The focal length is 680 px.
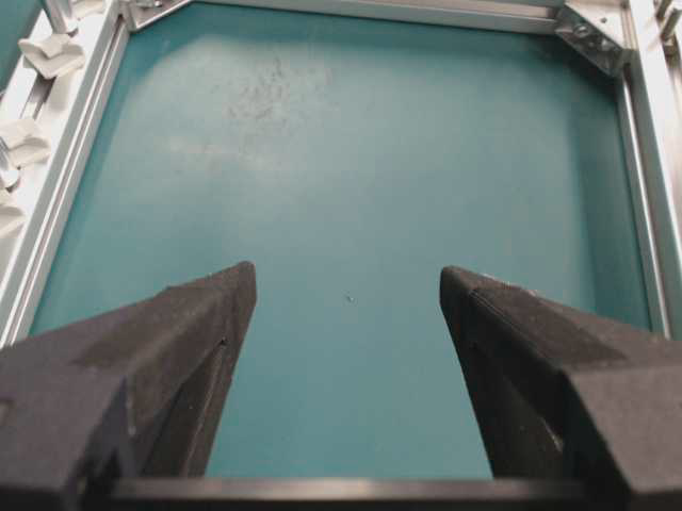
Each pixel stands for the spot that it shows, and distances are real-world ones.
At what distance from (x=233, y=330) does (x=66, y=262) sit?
0.146m

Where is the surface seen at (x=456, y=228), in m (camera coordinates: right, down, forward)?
(0.053, -0.010, 0.283)

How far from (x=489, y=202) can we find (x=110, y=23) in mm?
184

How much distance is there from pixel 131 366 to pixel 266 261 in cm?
17.9

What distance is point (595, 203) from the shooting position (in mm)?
291

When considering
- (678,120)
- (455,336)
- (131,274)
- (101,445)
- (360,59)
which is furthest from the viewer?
(360,59)

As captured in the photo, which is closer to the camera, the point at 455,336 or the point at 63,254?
the point at 455,336

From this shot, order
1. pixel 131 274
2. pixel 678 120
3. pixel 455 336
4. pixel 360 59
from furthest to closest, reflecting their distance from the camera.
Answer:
pixel 360 59 → pixel 678 120 → pixel 131 274 → pixel 455 336

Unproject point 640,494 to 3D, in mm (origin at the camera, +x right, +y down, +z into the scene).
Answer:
(37, 29, 80)

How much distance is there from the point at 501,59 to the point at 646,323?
0.145 meters

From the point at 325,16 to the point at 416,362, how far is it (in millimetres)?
186

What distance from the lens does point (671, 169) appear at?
27.1 cm

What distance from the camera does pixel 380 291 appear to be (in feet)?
0.875

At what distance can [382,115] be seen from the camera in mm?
311

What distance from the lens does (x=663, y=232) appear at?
0.263 metres

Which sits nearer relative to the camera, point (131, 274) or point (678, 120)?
point (131, 274)

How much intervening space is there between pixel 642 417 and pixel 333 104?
0.245 meters

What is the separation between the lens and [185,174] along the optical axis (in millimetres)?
290

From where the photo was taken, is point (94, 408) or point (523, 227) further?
point (523, 227)

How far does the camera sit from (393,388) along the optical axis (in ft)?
0.812

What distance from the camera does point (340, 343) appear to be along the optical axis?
0.255m

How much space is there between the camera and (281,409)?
0.793ft

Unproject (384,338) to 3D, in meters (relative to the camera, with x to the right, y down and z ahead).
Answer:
(0.021, 0.033, 0.257)
